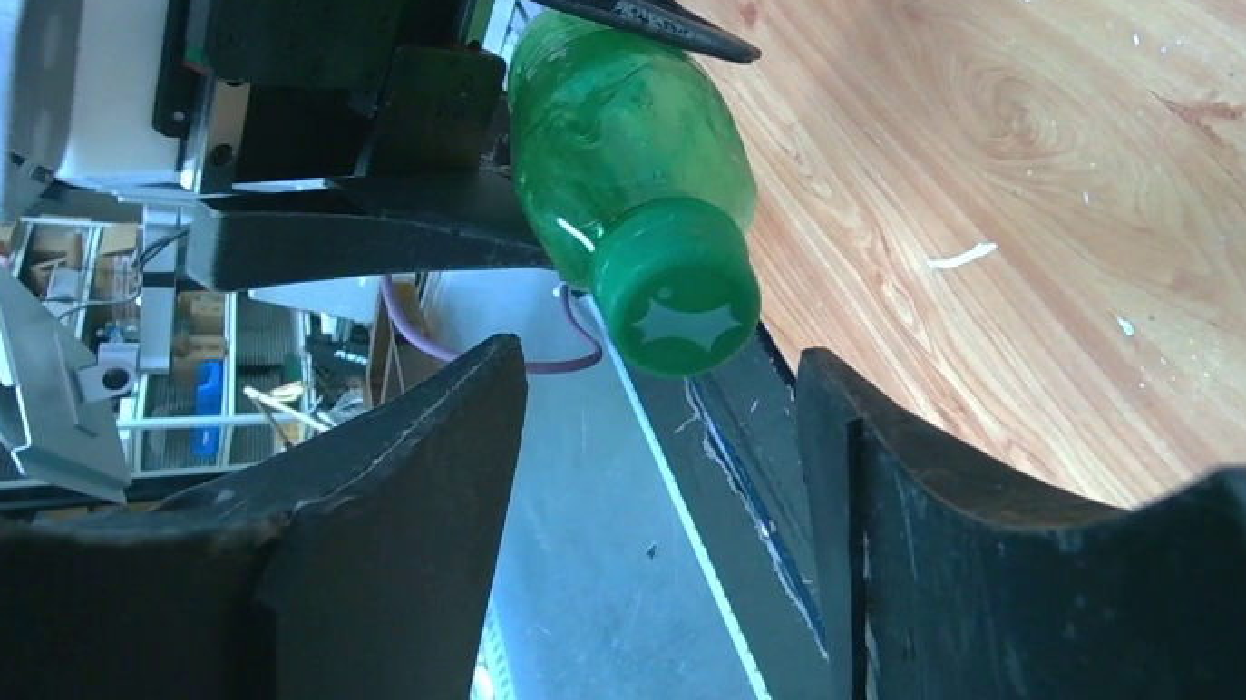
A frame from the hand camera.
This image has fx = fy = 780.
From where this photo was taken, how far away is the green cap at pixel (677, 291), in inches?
5.5in
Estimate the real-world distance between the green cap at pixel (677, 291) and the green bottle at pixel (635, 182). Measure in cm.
3.0cm
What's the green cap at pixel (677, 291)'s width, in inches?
1.1in
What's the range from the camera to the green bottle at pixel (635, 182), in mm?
160mm
